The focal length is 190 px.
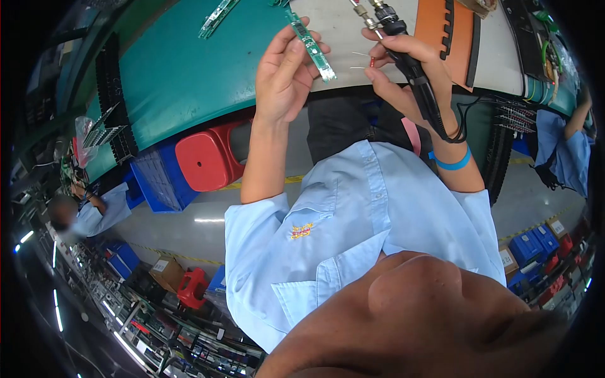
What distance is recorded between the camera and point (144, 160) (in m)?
0.869

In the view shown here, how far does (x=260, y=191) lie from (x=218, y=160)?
479 mm

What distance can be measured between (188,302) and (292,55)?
2.476 m

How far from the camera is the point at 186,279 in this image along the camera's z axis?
72.74 inches

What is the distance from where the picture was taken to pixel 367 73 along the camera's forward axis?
0.179 m

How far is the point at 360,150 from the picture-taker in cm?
39.9

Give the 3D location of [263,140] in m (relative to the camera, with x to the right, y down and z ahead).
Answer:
(-0.066, -0.069, 0.280)

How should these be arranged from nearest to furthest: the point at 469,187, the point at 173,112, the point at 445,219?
the point at 445,219, the point at 469,187, the point at 173,112

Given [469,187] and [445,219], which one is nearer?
[445,219]

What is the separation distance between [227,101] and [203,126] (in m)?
0.636

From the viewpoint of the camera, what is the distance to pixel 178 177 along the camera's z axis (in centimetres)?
101.4

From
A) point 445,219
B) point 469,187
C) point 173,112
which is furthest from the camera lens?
point 173,112

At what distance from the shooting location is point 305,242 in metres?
0.274

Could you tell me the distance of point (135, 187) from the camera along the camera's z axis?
1.003 meters

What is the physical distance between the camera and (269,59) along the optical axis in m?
0.203

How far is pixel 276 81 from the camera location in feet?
0.664

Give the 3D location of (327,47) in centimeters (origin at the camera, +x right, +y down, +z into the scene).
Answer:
(2.4, -16.4, 18.6)

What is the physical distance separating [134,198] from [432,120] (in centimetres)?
176.3

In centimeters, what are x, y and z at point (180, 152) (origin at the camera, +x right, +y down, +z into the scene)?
(-56.6, -15.1, 71.6)

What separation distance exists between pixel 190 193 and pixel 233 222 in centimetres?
96.6

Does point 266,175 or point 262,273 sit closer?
point 262,273

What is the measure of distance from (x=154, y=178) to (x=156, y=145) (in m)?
0.261
